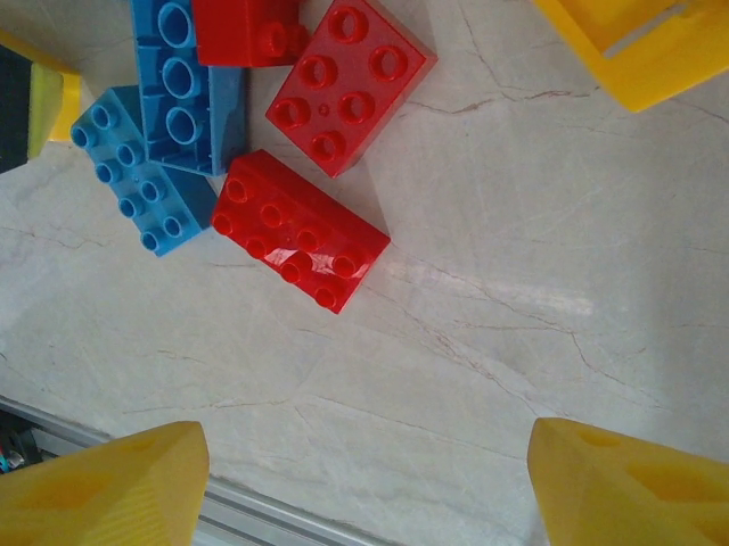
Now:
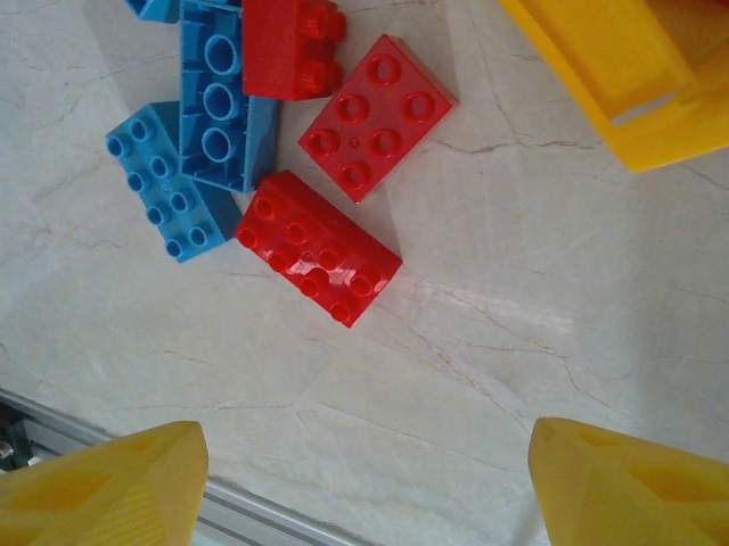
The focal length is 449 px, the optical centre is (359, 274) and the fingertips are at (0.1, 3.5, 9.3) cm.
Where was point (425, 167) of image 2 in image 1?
[406, 133]
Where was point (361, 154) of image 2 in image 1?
[332, 122]
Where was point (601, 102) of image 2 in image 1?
[591, 32]
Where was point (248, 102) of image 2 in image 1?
[208, 75]
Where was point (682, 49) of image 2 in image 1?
out of view
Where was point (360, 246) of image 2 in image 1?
[342, 225]
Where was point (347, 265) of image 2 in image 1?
[329, 246]
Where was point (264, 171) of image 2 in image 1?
[236, 151]
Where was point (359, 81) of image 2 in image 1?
[323, 40]
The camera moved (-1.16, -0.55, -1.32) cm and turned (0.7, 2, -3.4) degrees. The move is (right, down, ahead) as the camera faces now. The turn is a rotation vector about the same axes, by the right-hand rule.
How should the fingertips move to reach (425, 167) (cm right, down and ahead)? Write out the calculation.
In image 1: (406, 133)
Lens distortion: small
Without the rotation = (406, 133) rotated by (-0.7, -2, 3.4) degrees = (398, 142)
Shift in x = 398 - 425 = -27 px
Pixels from centre = 398 - 359 = 39 px
Depth = (focal length × move right - pixels from centre × move ahead) / shift = (449 × (-1.16) - 39 × (-1.32)) / (-27) = (-520.84 - (-51.48)) / (-27) = -469.36 / (-27) = 17.4 cm
Right of the camera = (x - centre x) × depth / focal length = (425 - 359) × 17.4 / 449 = 2.6 cm
Down from the camera = (y - centre y) × depth / focal length = (167 - 274) × 17.4 / 449 = -4.1 cm
From the fingertips = (right, down, depth) - fingertips = (2.6, -4.1, 17.4) - (0.1, 3.5, 9.3) = (2.5, -7.6, 8.1) cm
Is that point where the fingertips would close? no
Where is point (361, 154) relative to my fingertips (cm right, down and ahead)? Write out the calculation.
In image 1: (332, 122)
Lens distortion: small
Without the rotation = (332, 122) rotated by (-0.7, -2, 3.4) degrees = (325, 126)
Shift in x = 325 - 361 = -36 px
Pixels from centre = 325 - 359 = -34 px
Depth = (focal length × move right - pixels from centre × move ahead) / shift = (449 × (-1.16) - (-34) × (-1.32)) / (-36) = (-520.84 - 44.88) / (-36) = -565.72 / (-36) = 15.7 cm
Right of the camera = (x - centre x) × depth / focal length = (361 - 359) × 15.7 / 449 = 0.1 cm
Down from the camera = (y - centre y) × depth / focal length = (154 - 274) × 15.7 / 449 = -4.2 cm
From the fingertips = (right, down, depth) - fingertips = (0.1, -4.2, 15.7) - (0.1, 3.5, 9.3) = (0.0, -7.7, 6.4) cm
Is that point where the fingertips would close? no
